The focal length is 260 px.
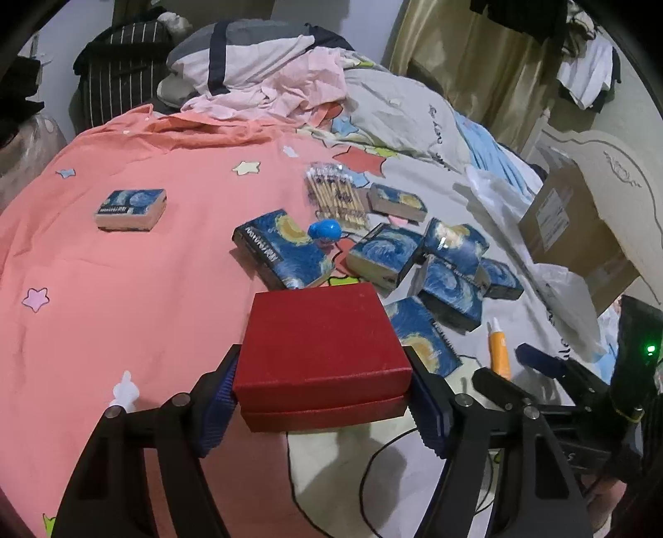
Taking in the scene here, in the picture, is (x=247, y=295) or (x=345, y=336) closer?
(x=345, y=336)

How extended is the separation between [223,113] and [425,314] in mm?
436

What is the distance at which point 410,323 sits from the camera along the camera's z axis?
0.161 m

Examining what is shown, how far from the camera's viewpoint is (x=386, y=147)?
18.41 inches

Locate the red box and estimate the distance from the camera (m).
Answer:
(321, 352), 0.097 m

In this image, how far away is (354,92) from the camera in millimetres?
424

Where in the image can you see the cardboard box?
[576, 232]

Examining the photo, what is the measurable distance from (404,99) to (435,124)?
0.105 m

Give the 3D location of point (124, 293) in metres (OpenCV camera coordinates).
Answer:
(-0.141, 0.007, 0.142)

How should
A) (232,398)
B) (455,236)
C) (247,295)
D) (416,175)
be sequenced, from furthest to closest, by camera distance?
(416,175), (455,236), (247,295), (232,398)

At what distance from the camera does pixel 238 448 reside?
4.17 inches

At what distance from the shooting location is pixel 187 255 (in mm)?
176

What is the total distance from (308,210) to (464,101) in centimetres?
157.1

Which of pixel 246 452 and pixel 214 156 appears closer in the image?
pixel 246 452

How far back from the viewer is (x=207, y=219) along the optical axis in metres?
0.205

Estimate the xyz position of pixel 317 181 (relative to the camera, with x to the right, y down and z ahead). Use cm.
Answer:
(-0.5, -11.3, 26.6)

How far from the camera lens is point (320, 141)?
15.10 inches

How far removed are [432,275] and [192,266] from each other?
0.187m

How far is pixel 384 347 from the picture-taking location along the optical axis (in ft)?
0.330
